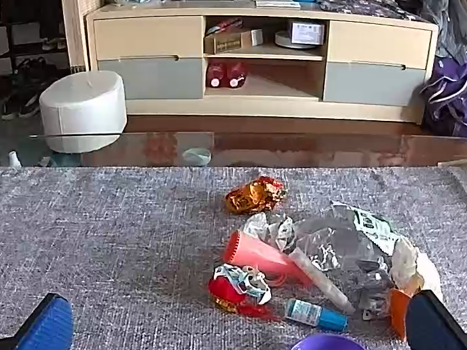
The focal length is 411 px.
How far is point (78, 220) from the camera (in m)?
0.48
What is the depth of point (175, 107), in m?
1.72
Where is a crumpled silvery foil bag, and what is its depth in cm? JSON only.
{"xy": [345, 248], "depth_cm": 37.4}
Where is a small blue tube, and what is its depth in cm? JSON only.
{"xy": [315, 315], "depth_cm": 35.2}
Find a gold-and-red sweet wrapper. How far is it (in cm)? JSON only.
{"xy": [255, 195], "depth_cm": 48.5}
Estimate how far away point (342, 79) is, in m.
1.65
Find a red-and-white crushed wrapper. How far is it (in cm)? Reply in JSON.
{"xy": [238, 285], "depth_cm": 35.7}
